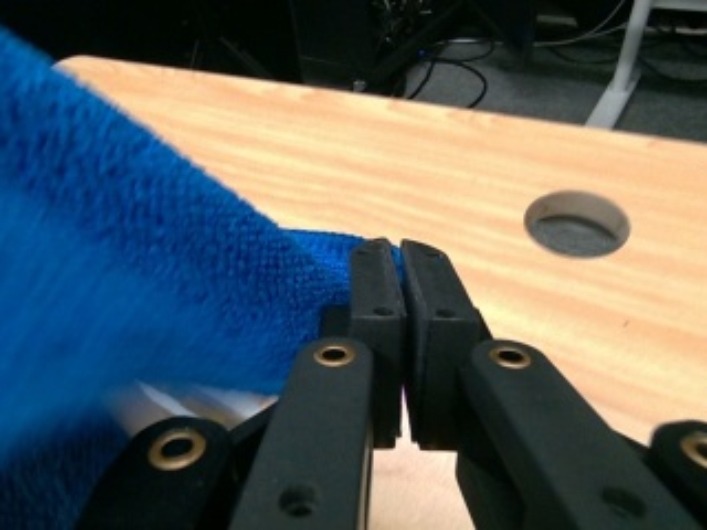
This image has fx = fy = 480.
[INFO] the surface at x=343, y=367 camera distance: 0.068 meters.
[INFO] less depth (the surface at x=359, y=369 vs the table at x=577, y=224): The surface at x=359, y=369.
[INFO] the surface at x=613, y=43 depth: 1.567 meters.
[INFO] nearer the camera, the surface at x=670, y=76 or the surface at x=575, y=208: The surface at x=575, y=208.
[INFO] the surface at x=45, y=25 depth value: 1.066 meters.
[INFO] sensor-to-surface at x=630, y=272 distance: 0.218 meters.
